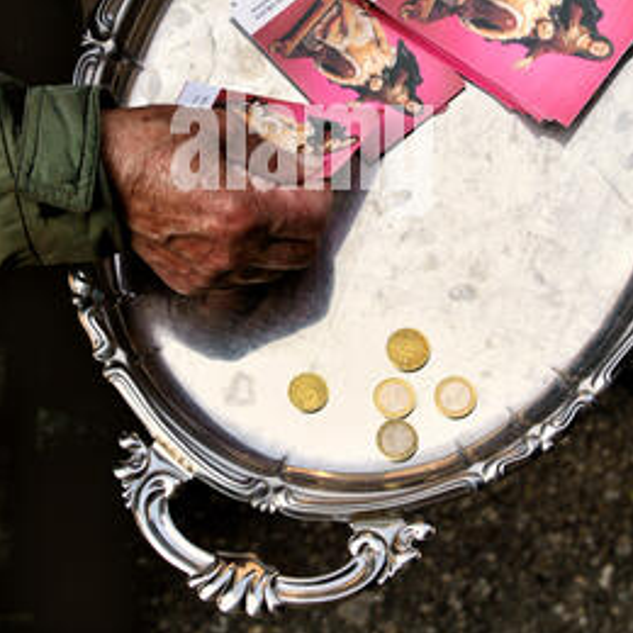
> Give me the depth of the engraved tray handle @ column 249, row 570. I need it in meters.
0.707
